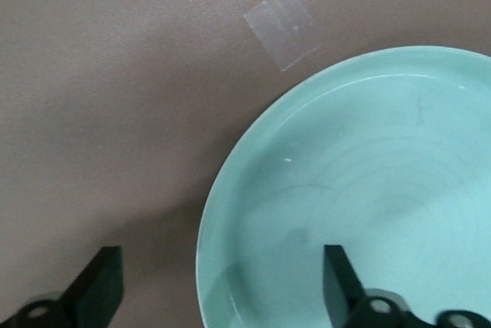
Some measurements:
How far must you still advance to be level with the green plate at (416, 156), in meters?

0.021

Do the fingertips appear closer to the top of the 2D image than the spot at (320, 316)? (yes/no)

yes

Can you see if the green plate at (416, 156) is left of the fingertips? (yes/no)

no

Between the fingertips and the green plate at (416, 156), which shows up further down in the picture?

the fingertips

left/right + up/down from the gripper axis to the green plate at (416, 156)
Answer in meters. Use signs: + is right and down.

(0.089, -0.039)

